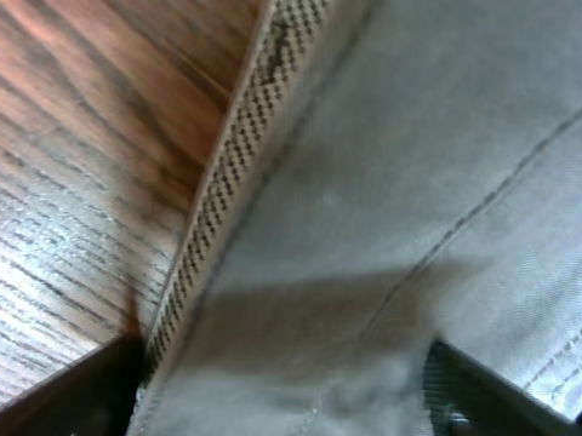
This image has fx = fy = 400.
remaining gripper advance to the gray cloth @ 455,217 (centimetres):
1.2
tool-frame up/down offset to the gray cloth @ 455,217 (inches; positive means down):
-1.3
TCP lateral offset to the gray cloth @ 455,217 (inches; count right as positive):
1.6
